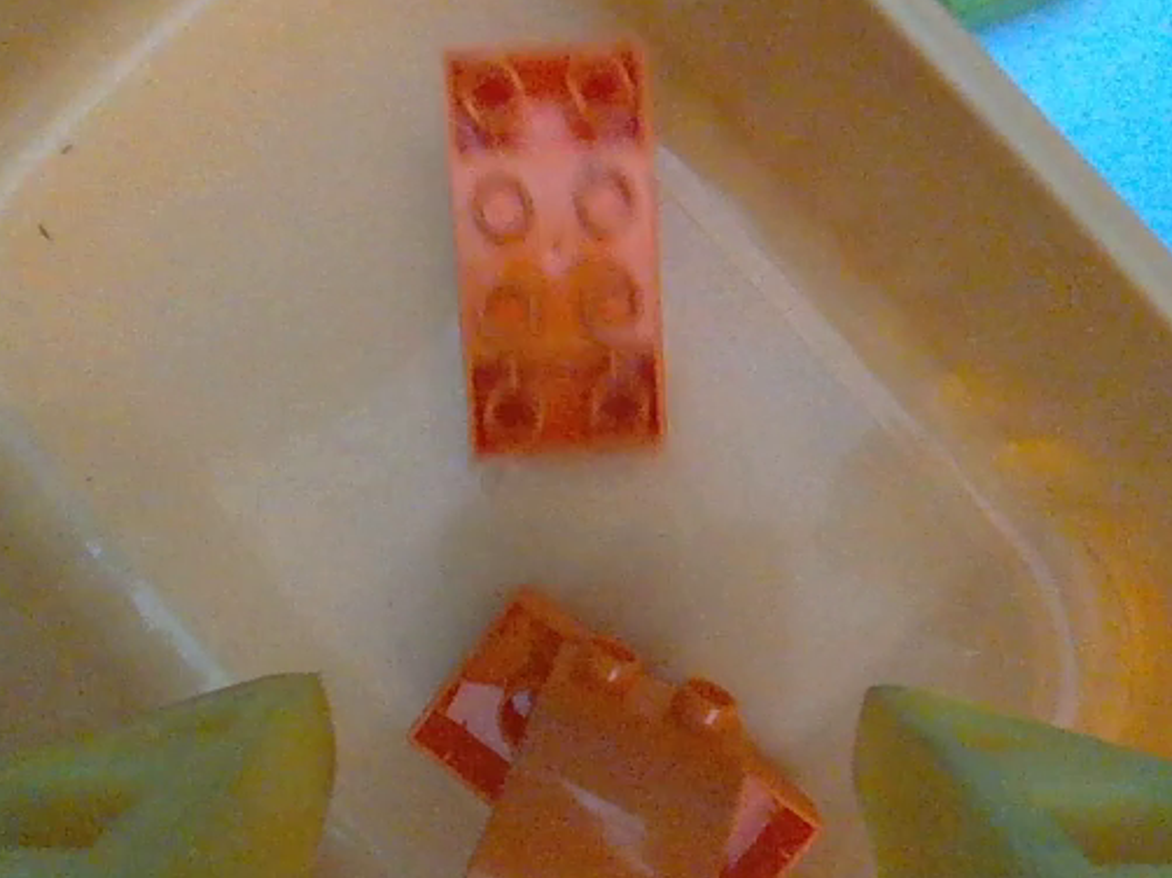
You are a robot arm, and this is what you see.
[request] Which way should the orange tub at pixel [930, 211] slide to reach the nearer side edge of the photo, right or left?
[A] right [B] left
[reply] [A]
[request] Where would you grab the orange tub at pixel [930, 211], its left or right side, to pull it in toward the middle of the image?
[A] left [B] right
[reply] [A]
